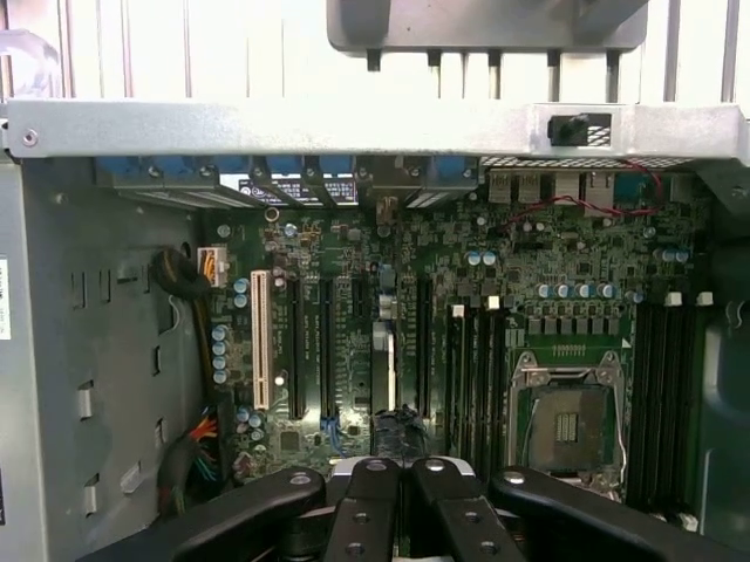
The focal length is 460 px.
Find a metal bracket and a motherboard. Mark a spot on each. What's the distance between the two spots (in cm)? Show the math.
Metal bracket: pixel (376, 24), depth ~ 28.4 cm
Motherboard: pixel (477, 313), depth ~ 28.9 cm
Difference in the image plane ~ 19.0 cm
Depth difference = 28.9 - 28.4 = 0.5 cm
Straight-line distance = sqrt(difference in the image plane**2 + depth difference**2) = sqrt(19.0**2 + 0.5**2) = 19.0 cm
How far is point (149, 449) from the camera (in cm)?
22.8
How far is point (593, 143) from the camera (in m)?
0.14
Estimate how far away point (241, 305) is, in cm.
28.5
